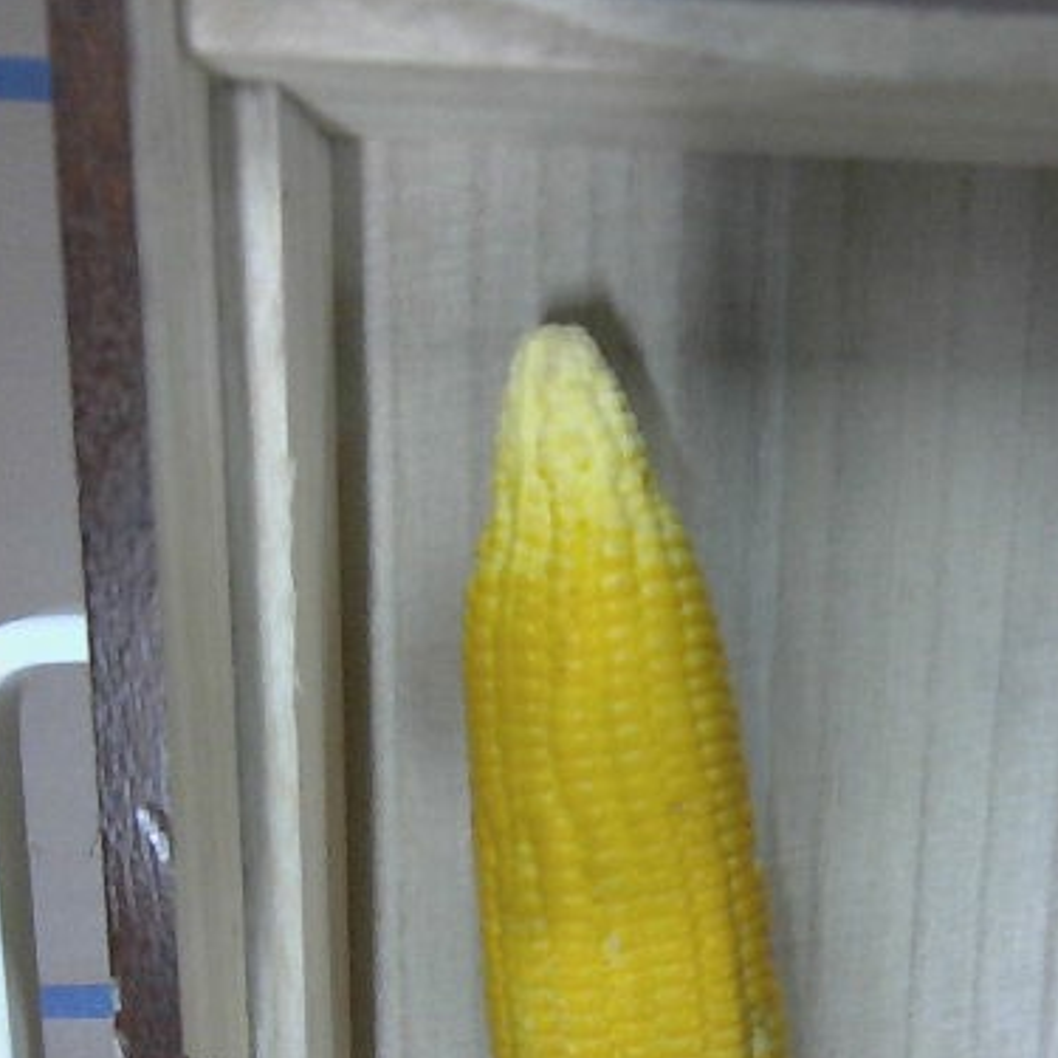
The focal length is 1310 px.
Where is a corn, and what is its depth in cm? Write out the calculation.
Location: (636, 1000)
Opposite edges: (477, 849), (752, 823)
Span in the image = √((752 − 477)² + (849 − 823)²) = 276 px
Real span ≈ 4.4 cm
Depth = focal length × real span / span in the image = 1310 × 4.4 / 276 = 20.9 cm
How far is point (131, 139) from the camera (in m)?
0.149
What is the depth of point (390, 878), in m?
0.241
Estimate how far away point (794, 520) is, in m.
0.236
